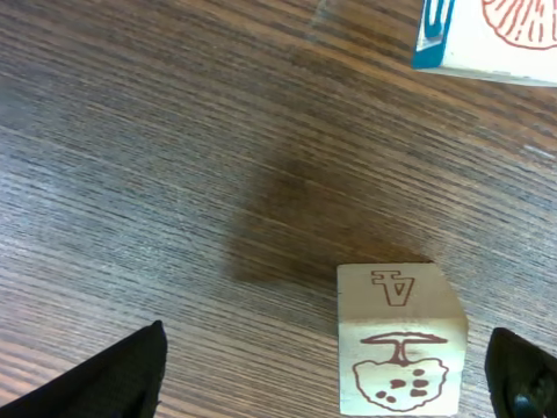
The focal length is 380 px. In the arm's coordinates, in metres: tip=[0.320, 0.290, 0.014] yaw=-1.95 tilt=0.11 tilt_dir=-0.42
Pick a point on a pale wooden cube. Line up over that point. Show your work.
Pale wooden cube: at (403, 326)
Going straight down, the gripper lands at: (325, 293)
Error right in the picture: about 0.018 m
Error up in the picture: about 0.009 m, ignoring height (the point only appears below the landing spot because of the viewpoint)
Picture right, in the arm's axes = (cos(yaw), sin(yaw)) = (cos(-1.95), sin(-1.95)) = (-0.370, -0.929)
Picture up, in the arm's axes = (-sin(yaw), cos(yaw)) = (0.929, -0.370)
Move = error right * picture right + error up * picture up = 0.018 * (-0.370, -0.929) + 0.009 * (0.929, -0.370) = (0.002, -0.020) m
Goal = tip + move = (0.320, 0.290) + (0.002, -0.020) = (0.322, 0.270) m
Length of the move = sqrt(0.002^2 + (-0.020)^2) = 0.02010 m
Lined up already (within 0.02 m)? 0.02010 >= 0.02, so no
